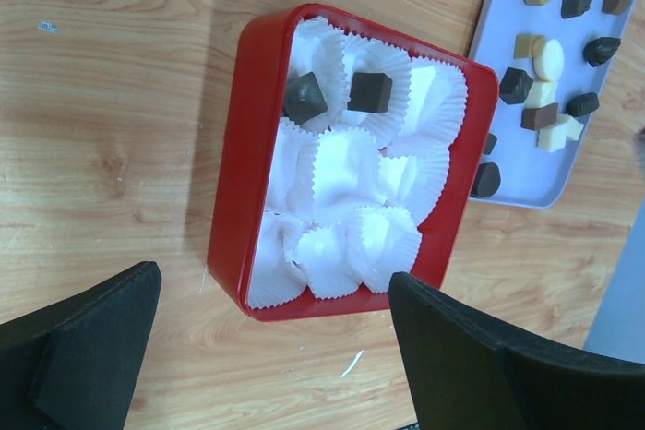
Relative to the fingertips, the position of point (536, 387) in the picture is lower.
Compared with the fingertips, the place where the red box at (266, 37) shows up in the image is higher.
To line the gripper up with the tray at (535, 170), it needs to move 28.8 centimeters to the right.
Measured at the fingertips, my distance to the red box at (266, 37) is 13.6 centimeters.
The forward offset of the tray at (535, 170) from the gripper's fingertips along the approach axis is 25.5 centimeters.
